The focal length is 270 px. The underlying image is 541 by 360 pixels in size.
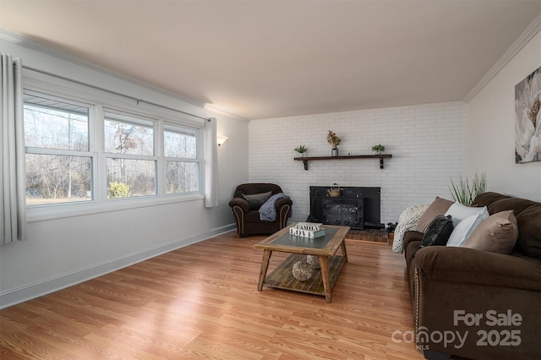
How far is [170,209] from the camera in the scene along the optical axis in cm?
412

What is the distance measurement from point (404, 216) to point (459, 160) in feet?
7.05

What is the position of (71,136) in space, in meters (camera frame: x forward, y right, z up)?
(2.98, -2.19, 0.48)

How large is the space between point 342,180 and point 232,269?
3.17 m

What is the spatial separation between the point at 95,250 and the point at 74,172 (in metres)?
0.91

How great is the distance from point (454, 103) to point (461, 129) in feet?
1.56

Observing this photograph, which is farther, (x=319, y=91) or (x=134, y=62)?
(x=319, y=91)

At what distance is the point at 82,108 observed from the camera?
3.10 metres

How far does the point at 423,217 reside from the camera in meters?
3.08

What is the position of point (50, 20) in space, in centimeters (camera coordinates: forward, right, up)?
(218, -177, 128)

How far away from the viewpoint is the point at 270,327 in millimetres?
2033

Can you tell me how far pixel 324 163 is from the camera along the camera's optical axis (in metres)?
5.69

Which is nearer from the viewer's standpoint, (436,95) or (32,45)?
(32,45)

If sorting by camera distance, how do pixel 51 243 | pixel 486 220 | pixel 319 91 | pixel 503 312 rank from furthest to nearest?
1. pixel 319 91
2. pixel 51 243
3. pixel 486 220
4. pixel 503 312

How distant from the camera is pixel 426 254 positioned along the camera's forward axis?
5.25ft

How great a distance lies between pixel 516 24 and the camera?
2.29 m

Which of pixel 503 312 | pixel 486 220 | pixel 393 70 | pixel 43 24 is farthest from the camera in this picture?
pixel 393 70

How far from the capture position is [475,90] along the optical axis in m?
3.98

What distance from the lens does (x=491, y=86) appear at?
11.3 ft

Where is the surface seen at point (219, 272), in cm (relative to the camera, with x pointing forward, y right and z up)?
(318, -60, -109)

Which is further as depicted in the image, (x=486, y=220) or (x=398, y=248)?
(x=398, y=248)

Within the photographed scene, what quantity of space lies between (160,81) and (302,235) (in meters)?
2.73

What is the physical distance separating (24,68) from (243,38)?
2.03 meters
